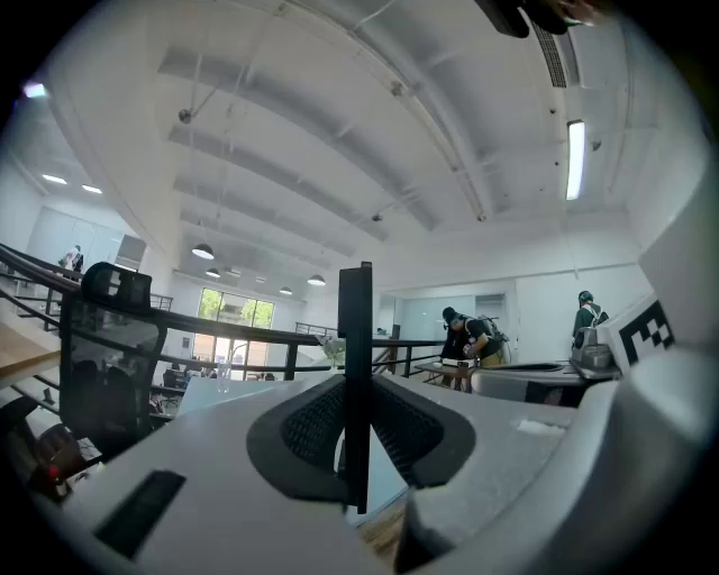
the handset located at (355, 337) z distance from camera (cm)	11
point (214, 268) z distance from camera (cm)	486
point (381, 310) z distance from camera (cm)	546
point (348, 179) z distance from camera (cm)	286
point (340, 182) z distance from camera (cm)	298
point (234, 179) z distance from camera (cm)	278
